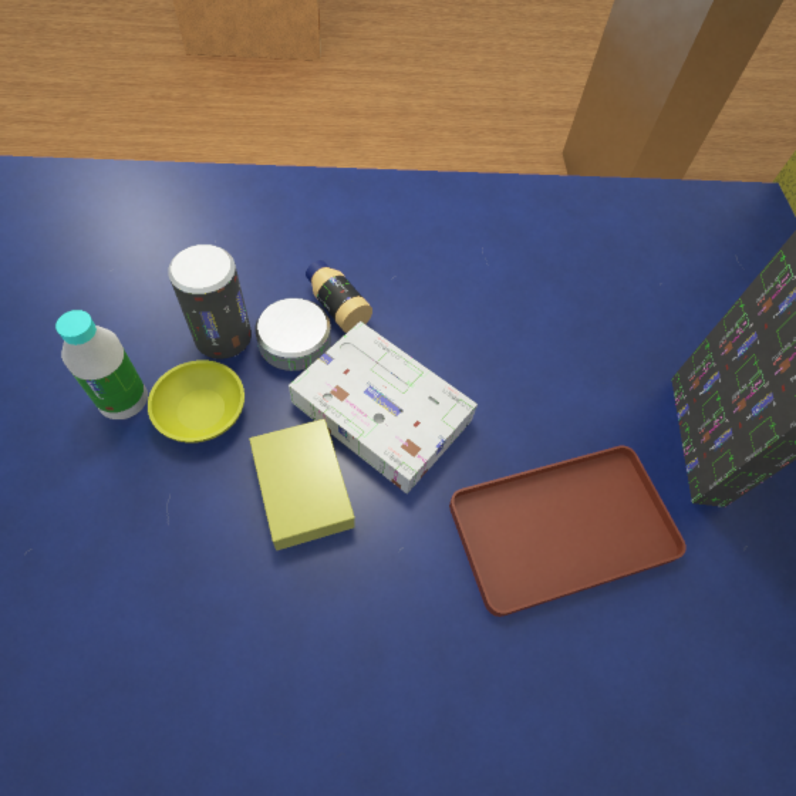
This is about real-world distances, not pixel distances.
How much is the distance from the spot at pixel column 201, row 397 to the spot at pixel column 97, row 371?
4.6 inches
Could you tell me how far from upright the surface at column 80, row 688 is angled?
90 degrees
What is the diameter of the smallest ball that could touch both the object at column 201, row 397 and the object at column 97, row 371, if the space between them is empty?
0.5 inches
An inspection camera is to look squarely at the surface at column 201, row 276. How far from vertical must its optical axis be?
0 degrees
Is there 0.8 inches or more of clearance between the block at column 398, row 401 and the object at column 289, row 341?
no
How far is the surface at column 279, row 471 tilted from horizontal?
0 degrees
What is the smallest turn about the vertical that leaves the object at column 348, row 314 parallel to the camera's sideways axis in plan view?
54 degrees
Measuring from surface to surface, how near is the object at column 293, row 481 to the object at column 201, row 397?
1.1 inches
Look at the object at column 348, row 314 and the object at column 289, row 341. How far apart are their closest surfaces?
0.3 inches
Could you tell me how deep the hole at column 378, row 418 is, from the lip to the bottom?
0.4 inches
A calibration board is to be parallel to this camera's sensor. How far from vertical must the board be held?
59 degrees
